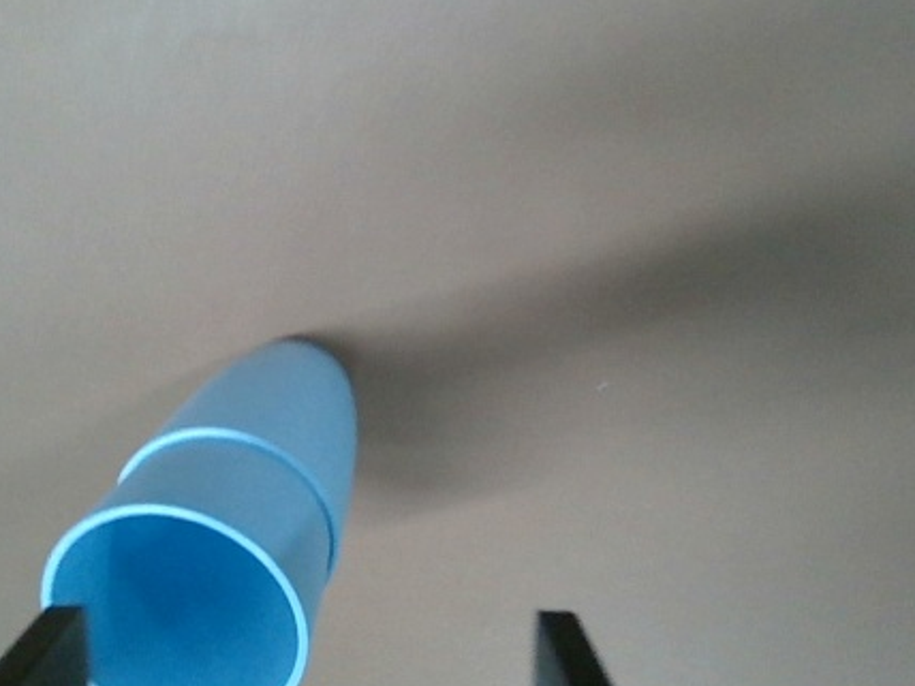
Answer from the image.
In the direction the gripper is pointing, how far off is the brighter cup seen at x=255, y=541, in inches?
1.9 inches.
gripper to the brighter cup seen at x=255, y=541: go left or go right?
Left.
